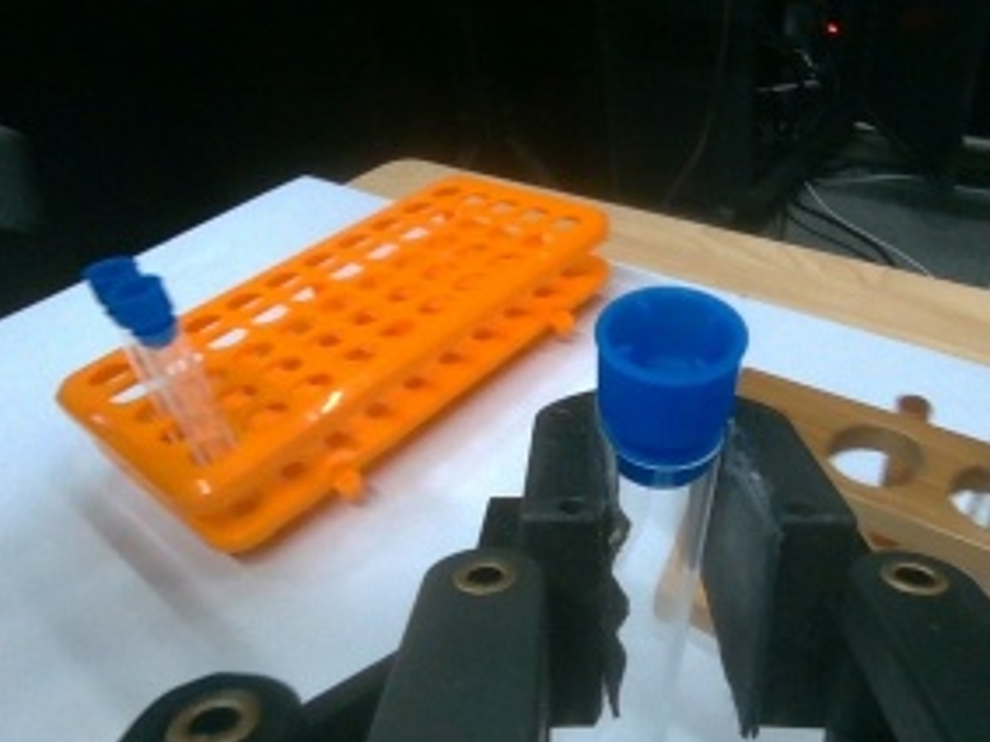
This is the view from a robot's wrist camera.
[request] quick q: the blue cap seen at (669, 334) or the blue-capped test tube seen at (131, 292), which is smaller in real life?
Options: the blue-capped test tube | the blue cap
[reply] the blue cap
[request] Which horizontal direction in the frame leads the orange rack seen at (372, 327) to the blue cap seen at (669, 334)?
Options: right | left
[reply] right
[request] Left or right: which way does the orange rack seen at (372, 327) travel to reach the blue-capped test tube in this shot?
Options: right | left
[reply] left
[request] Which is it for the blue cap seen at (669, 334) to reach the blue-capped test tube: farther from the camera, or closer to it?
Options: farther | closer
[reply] farther
